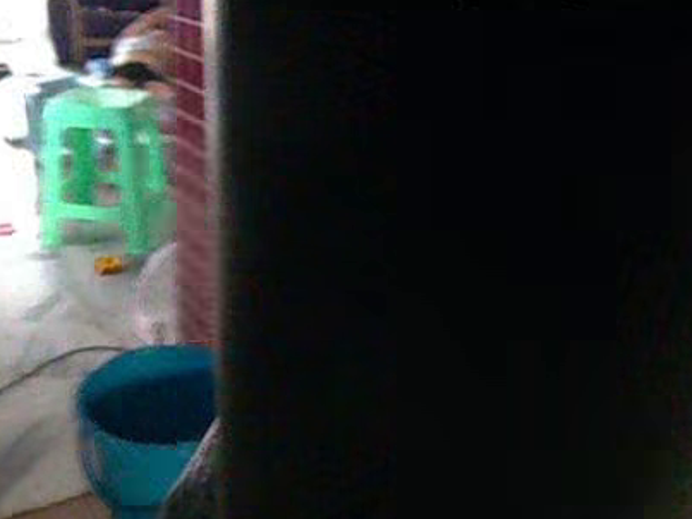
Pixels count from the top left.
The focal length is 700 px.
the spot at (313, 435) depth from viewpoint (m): 0.062
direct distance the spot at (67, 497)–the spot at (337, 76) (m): 1.072
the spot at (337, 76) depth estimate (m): 0.050
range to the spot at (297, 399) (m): 0.062
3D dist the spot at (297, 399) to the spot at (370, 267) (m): 0.016
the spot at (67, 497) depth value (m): 0.971
